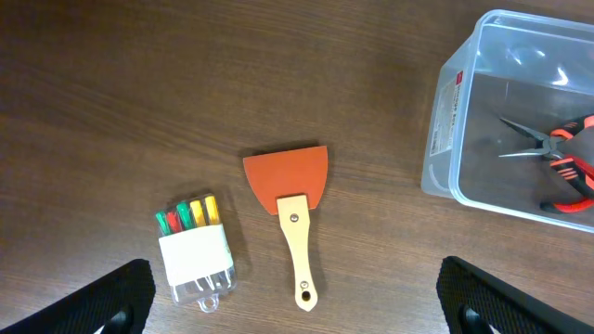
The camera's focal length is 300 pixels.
Estimate where the wooden handle is relative to the camera in 3D, returning x, y, z in inches with axes x right, y down, z forward.
(-0.2, 1.9, 13.5)
What are the components, in inches, of the vector that starts at the fingertips and ends at the orange scraper? Use camera axes x right, y down, z forward.
(-0.4, -1.1, 10.0)
